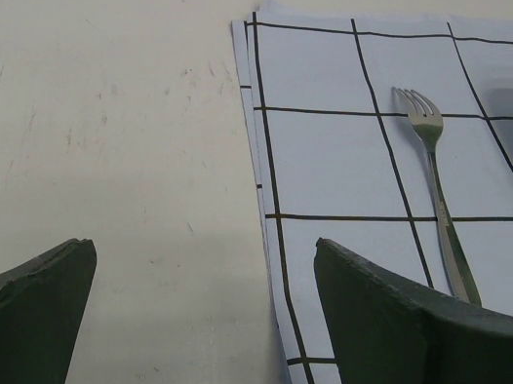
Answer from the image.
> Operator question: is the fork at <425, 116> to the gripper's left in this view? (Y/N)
N
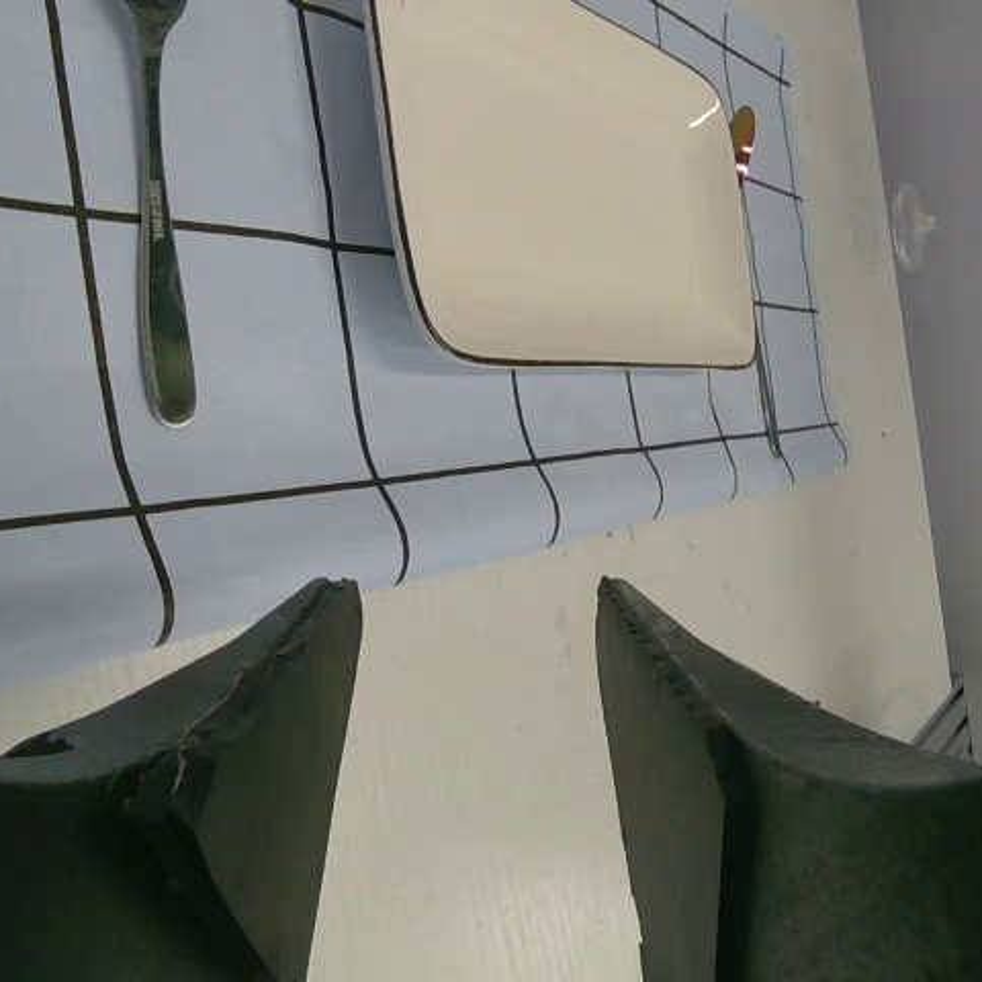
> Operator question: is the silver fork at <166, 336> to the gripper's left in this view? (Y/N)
Y
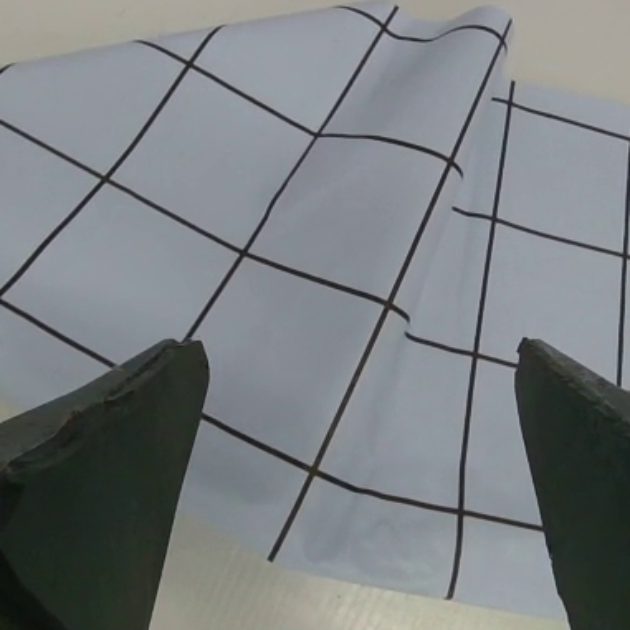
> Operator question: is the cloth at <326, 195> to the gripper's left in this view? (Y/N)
Y
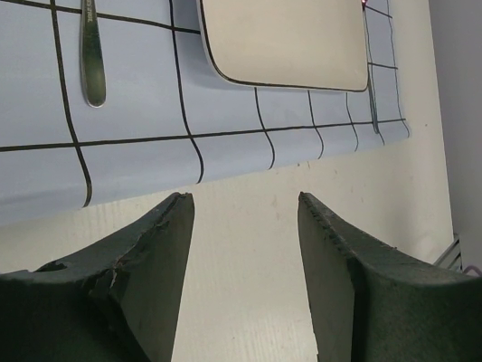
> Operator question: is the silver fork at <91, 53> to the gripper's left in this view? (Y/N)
Y
